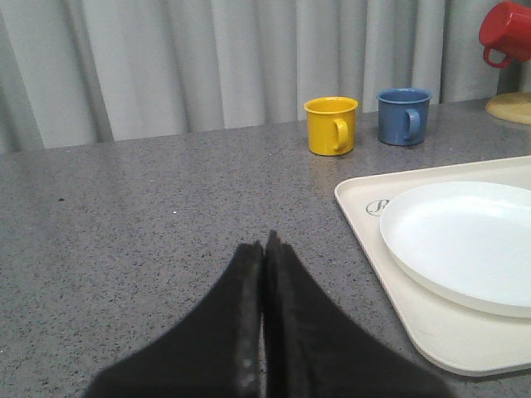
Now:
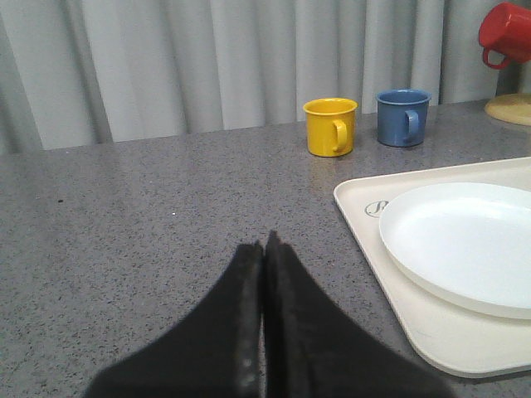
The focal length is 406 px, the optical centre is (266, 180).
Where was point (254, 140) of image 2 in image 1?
[255, 139]
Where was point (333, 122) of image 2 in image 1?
[334, 121]
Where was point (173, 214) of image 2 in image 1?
[174, 213]
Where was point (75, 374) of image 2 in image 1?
[76, 372]
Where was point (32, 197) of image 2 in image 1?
[33, 196]
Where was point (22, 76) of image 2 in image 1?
[23, 75]
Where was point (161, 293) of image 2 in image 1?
[162, 291]
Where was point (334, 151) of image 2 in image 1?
[335, 150]
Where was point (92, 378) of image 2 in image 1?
[94, 376]
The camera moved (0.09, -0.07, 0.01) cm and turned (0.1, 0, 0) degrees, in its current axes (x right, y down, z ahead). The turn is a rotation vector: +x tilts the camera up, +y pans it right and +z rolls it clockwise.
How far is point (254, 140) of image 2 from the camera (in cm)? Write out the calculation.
In image 1: (255, 139)
Lens distortion: small
Corrected for the turn = (255, 139) rotated by (-0.1, 0, 0) degrees = (255, 140)
Disparity in x = 255 - 254 = 1 px, too small to triangulate
Estimated depth: about 67.4 cm
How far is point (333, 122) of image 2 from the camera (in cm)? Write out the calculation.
In image 1: (334, 121)
Lens distortion: small
Corrected for the turn = (334, 121) rotated by (-0.1, 0, 0) degrees = (334, 122)
Disparity in x = 334 - 333 = 1 px, too small to triangulate
Estimated depth: about 55.2 cm
